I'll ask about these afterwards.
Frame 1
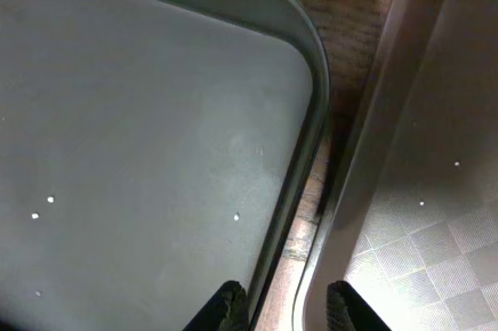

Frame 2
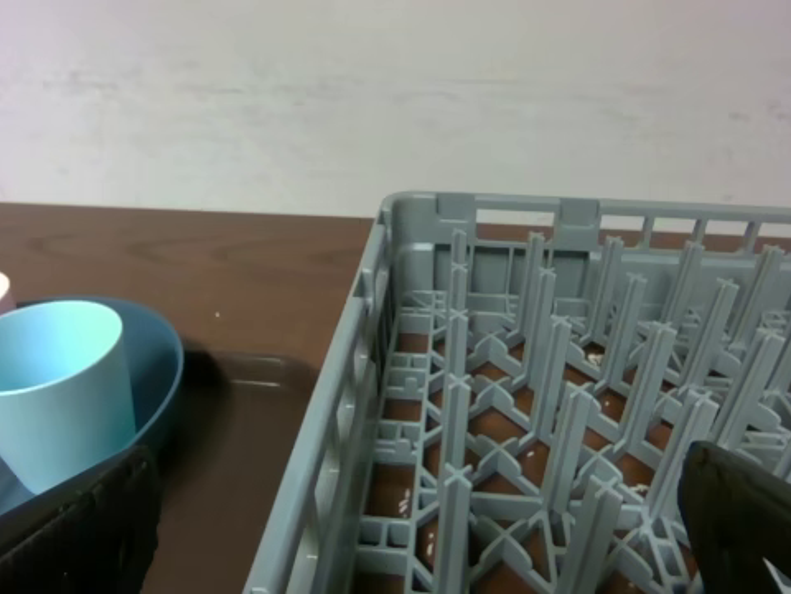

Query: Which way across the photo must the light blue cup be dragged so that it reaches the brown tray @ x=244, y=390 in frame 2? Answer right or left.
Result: right
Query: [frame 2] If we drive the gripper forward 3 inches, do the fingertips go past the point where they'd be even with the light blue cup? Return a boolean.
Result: false
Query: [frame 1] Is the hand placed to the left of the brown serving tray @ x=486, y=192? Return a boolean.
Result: true
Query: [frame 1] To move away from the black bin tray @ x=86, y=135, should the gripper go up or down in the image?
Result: down
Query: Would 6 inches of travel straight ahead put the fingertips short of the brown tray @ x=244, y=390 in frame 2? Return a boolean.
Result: true
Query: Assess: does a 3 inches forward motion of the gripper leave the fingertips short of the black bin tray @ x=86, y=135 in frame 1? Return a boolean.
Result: false
